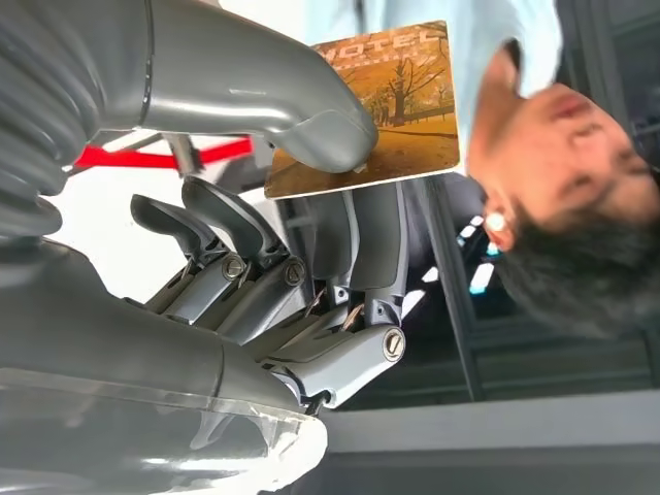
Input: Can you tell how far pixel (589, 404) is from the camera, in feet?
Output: 8.9 feet
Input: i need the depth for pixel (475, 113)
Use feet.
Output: 1.8 feet
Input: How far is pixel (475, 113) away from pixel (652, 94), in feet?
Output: 10.9 feet
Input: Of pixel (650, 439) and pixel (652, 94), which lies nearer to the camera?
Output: Pixel (650, 439)
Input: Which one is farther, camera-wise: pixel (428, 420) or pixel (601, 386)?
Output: Pixel (428, 420)
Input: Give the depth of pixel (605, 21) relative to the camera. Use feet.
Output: 9.8 feet
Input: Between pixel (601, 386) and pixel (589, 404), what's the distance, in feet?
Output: 0.6 feet
